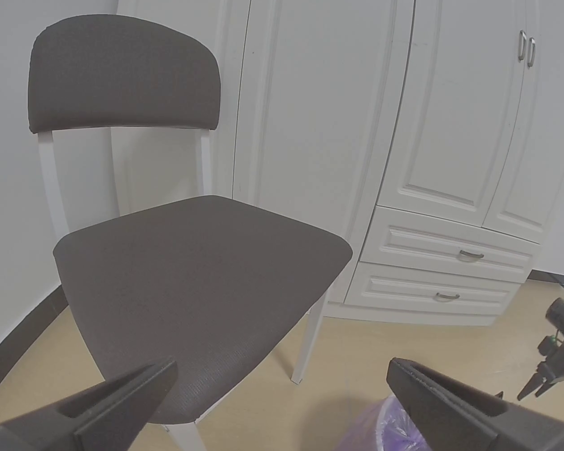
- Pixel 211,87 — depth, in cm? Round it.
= 47
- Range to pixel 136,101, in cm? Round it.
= 35
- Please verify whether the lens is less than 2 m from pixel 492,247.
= Yes.
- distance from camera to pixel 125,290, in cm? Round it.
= 21
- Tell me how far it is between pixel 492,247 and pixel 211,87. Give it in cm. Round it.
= 98
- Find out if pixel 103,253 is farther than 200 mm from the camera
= Yes.
